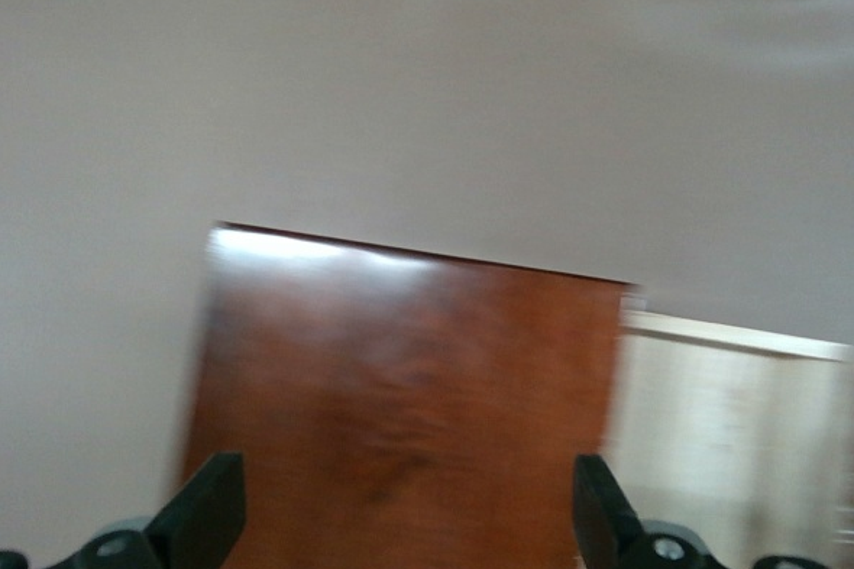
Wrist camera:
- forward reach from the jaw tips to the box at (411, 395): 6.0 inches
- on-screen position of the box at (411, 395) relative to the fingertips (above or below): above
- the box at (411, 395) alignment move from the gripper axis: left: 0.3 inches; down: 0.9 inches
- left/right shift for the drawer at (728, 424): right: 7.8 inches
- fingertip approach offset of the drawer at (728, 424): 7.8 inches
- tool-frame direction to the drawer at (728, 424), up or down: down
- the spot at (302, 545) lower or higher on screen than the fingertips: lower
